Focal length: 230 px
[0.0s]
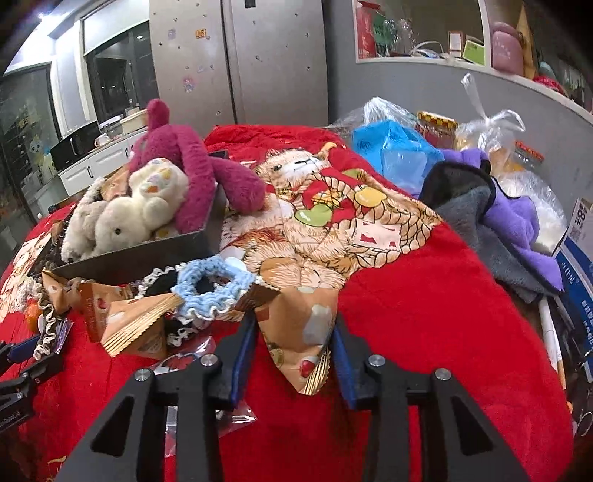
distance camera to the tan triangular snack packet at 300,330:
9.0 cm
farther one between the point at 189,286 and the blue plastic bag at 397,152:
The blue plastic bag at 397,152
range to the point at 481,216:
16.3 cm
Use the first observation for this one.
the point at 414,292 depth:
14.8 cm
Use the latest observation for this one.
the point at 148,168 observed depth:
17.9 cm
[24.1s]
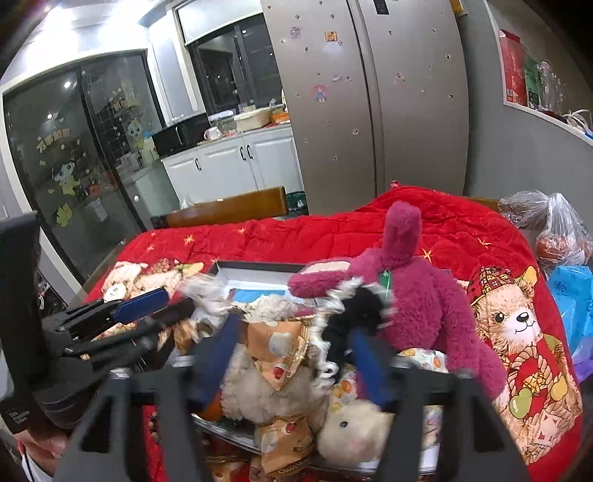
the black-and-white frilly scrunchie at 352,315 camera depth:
13.1 cm
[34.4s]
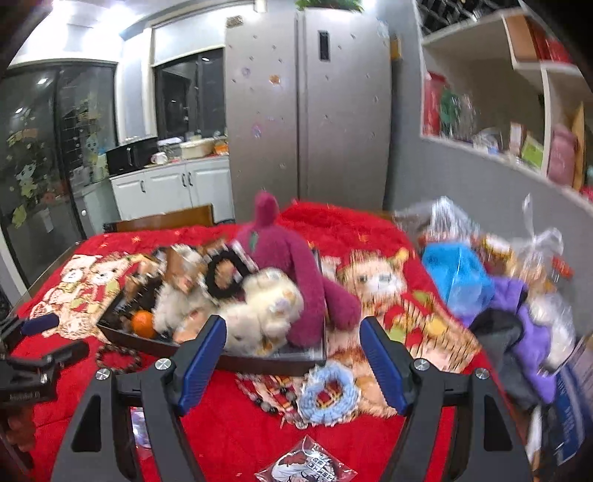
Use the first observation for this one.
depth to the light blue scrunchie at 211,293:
13.2 cm
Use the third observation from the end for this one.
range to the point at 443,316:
12.9 cm
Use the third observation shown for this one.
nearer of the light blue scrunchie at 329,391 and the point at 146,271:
The light blue scrunchie at 329,391
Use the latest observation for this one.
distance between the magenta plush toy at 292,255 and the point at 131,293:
25.0 cm
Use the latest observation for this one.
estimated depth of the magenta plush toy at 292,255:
27.2 cm
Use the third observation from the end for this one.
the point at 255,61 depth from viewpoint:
81.9 cm
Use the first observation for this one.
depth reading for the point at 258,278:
16.2 cm
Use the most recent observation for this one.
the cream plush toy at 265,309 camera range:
22.4 cm
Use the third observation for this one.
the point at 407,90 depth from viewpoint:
83.0 cm
